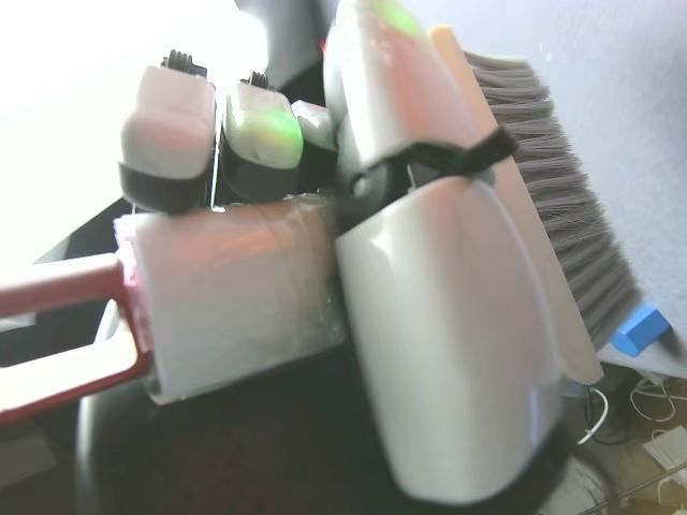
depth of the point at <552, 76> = 22cm
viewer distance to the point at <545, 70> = 22cm
